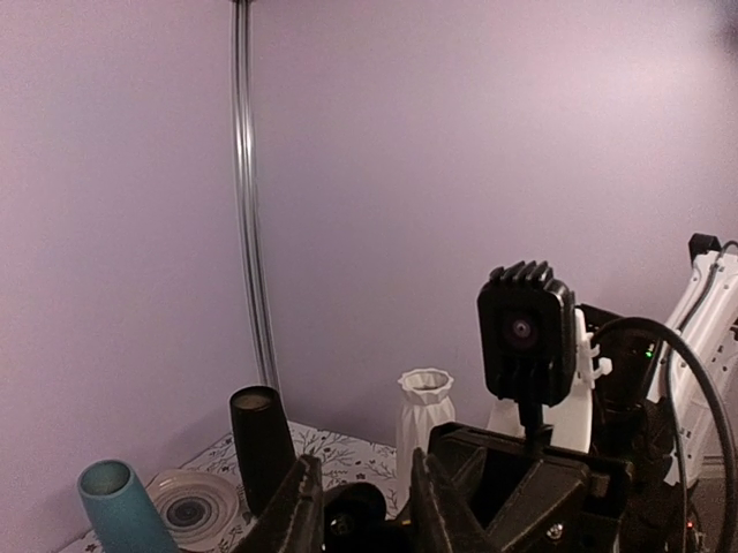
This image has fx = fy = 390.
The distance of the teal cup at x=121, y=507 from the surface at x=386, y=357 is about 537 mm.
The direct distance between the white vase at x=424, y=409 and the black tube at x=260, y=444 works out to 229 mm.
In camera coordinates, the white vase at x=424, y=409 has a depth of 471 mm.
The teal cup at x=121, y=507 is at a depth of 300 mm.
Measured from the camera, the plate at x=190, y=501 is 539 mm away.
